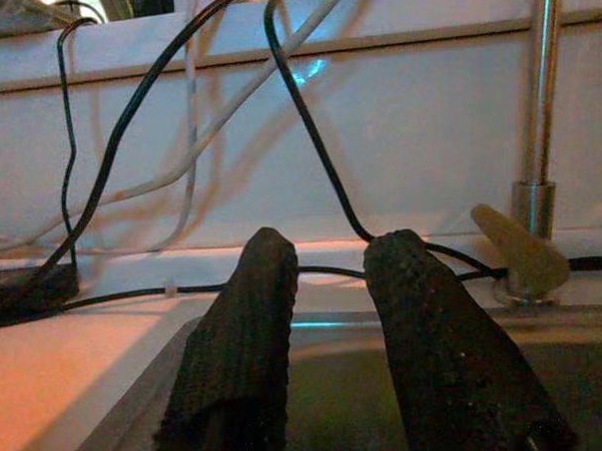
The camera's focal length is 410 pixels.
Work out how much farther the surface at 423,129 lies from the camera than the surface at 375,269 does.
Roughly 216 millimetres
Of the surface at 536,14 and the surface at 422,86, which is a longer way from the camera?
The surface at 422,86
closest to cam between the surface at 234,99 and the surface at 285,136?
The surface at 234,99
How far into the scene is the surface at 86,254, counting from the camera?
Roughly 381 millimetres
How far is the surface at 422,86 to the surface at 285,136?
Roughly 116 millimetres
